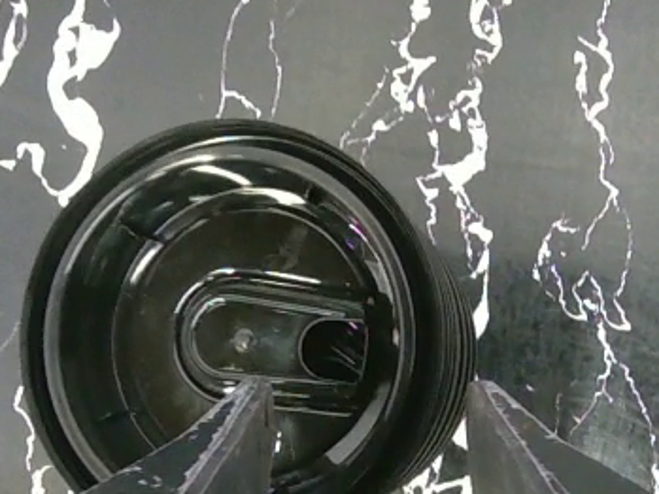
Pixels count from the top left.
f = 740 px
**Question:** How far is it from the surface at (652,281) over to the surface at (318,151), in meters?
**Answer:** Somewhere around 0.125 meters.

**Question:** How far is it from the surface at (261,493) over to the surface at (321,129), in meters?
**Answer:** Somewhere around 0.149 meters.

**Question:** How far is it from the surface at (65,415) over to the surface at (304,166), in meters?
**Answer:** Somewhere around 0.074 meters.

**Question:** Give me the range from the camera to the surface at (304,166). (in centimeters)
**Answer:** Looks like 14.8 centimeters.

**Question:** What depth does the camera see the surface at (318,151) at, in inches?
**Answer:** It's roughly 5.9 inches from the lens.

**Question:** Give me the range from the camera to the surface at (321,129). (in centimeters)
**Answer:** Approximately 25.1 centimeters.

